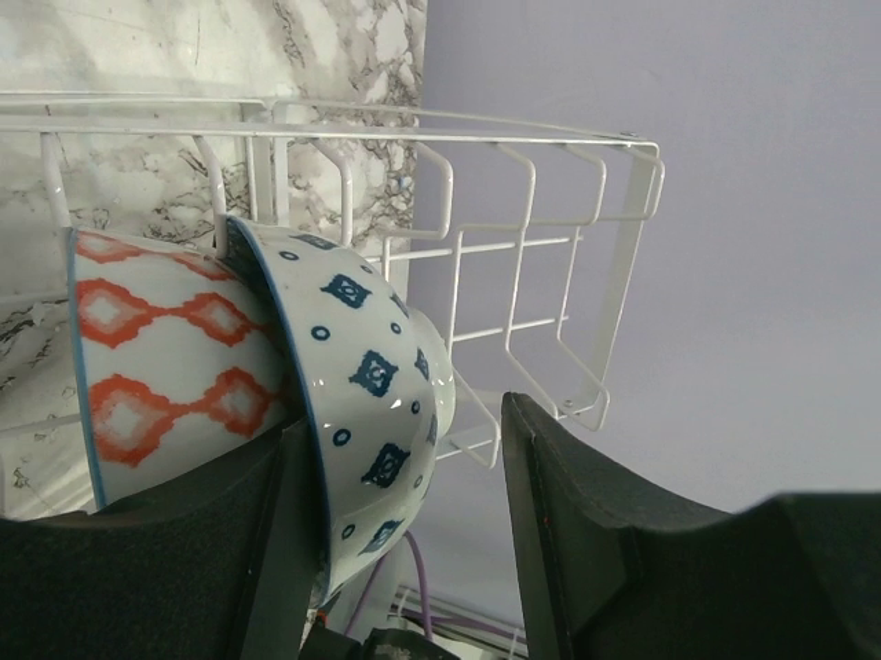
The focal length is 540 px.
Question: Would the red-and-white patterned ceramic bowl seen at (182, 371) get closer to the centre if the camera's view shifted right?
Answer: no

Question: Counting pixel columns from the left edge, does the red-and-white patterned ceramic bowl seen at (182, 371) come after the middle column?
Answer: no

